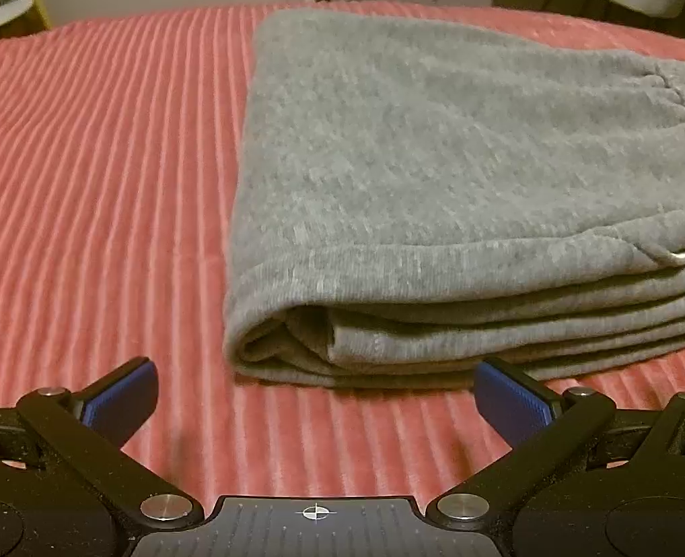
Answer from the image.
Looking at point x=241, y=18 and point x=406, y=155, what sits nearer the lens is point x=406, y=155.
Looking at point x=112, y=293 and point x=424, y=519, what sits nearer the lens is point x=424, y=519.
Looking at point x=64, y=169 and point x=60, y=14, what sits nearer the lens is point x=64, y=169.
